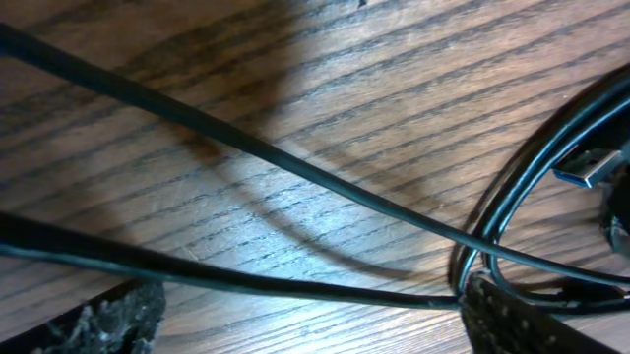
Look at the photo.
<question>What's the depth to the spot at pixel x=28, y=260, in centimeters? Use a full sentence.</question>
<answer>The z-distance from the camera to the spot at pixel x=28, y=260 is 8.2 centimeters.</answer>
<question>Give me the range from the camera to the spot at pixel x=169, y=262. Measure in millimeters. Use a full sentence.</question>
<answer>The spot at pixel x=169, y=262 is at a depth of 93 millimeters.</answer>
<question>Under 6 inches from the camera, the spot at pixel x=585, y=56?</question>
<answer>Yes</answer>
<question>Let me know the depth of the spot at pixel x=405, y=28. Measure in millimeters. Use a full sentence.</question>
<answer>In this image, the depth of the spot at pixel x=405, y=28 is roughly 77 millimeters.</answer>
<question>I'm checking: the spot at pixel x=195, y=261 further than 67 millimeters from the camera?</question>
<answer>Yes</answer>
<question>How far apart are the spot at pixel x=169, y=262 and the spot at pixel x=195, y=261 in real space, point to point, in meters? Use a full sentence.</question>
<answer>A string stretched from the spot at pixel x=169, y=262 to the spot at pixel x=195, y=261 would measure 0.007 meters.</answer>
